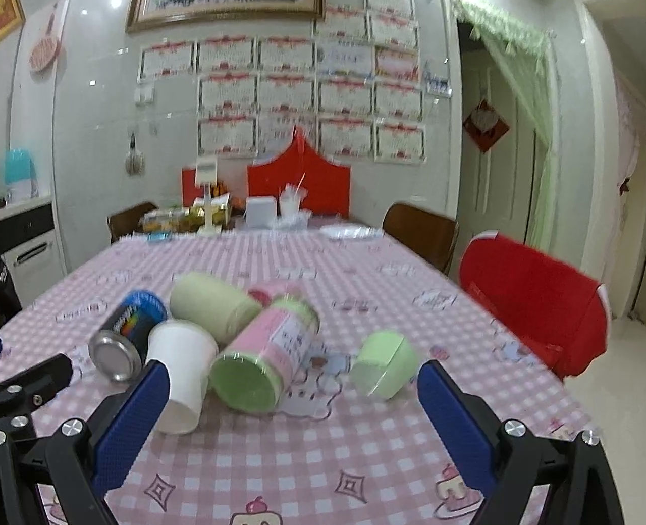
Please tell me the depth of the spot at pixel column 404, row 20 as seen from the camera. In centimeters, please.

121.7 centimeters

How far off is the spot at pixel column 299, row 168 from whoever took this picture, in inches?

46.2 inches

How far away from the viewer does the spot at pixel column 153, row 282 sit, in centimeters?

53.1 centimeters

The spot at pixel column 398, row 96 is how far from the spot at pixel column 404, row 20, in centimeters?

46.4 centimeters

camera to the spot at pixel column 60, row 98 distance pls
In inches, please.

39.2 inches

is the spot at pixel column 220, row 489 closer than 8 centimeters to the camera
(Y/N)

N

